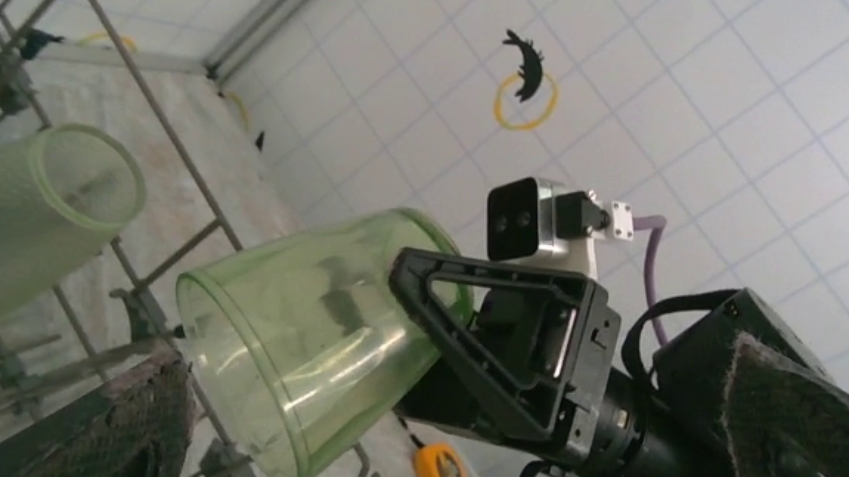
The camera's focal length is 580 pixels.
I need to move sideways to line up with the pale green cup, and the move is 186 mm left.
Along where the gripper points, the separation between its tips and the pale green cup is 153 mm.
